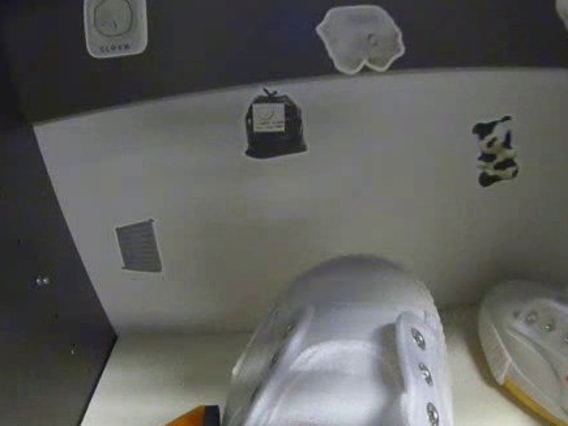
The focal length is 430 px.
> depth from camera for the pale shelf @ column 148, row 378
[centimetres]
Approx. 27 cm.
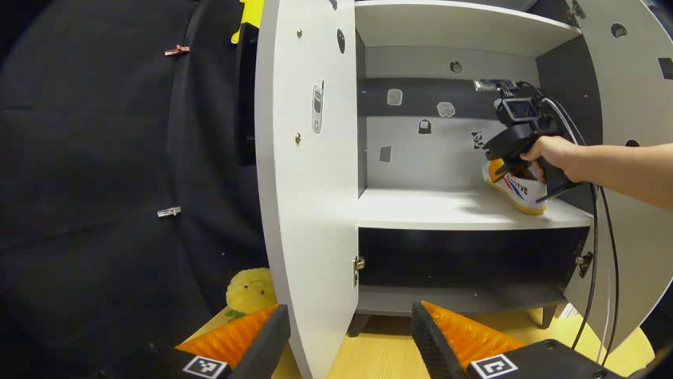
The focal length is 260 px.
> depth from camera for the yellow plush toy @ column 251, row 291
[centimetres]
Approx. 54 cm.
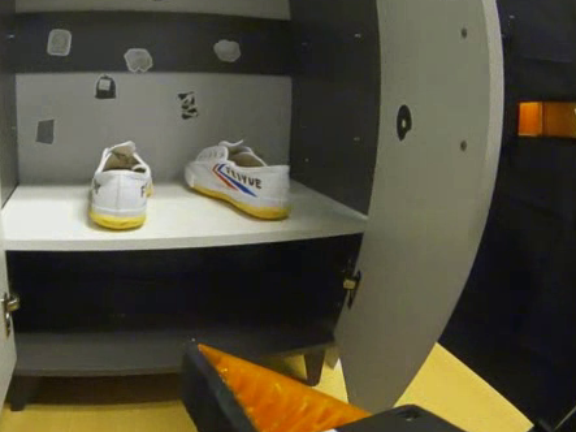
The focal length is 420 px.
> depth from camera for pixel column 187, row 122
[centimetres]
Approx. 68 cm.
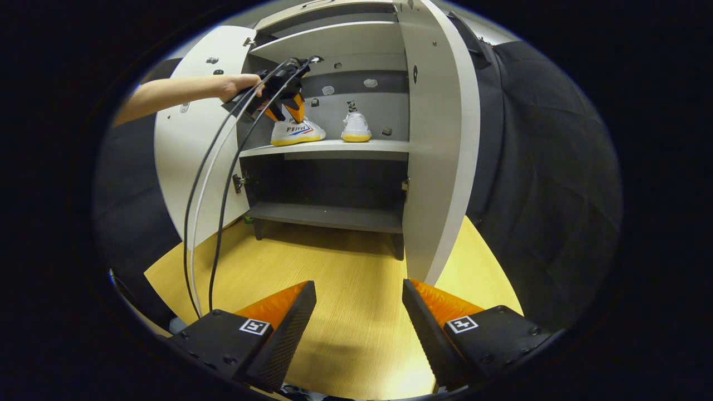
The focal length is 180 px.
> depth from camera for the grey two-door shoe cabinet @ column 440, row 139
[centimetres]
Approx. 13 cm.
